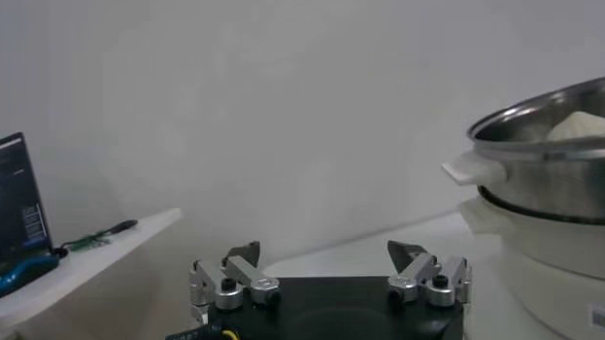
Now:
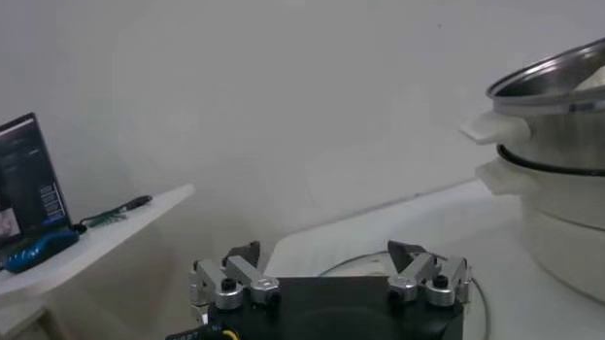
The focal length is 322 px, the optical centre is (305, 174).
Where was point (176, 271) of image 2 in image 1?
[159, 296]
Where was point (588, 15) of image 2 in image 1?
[562, 60]
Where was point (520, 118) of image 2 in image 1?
[497, 161]
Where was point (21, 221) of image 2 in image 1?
[0, 243]
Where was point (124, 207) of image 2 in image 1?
[109, 231]
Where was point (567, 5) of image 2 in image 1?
[543, 50]
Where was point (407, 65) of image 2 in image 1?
[394, 99]
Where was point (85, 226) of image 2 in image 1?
[67, 250]
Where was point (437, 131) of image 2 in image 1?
[423, 163]
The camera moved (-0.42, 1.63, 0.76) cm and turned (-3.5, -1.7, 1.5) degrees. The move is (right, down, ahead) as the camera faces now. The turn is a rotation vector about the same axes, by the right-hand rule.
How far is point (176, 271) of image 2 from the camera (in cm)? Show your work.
Match in image 1: (159, 296)
Lens distortion: small
Corrected for the turn = (159, 296) rotated by (3.5, 1.7, -1.5) degrees = (176, 276)
Parallax in y = 276 - 271 = 5 px, too small to triangulate
Depth by eye: about 88.9 cm
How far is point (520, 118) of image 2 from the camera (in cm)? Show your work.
Match in image 1: (497, 161)
Lens distortion: small
Corrected for the turn = (497, 161) rotated by (3.5, 1.7, -1.5) degrees = (510, 136)
Parallax in y = 136 - 118 = 18 px
Pixels from centre = 136 - 174 = -38 px
Depth = (focal length * move down - pixels from centre * move ahead) / parallax = (322 * 1.63 - (-38) * 0.76) / 18 = (524.86 - (-28.88)) / 18 = 553.74 / 18 = 30.8 cm
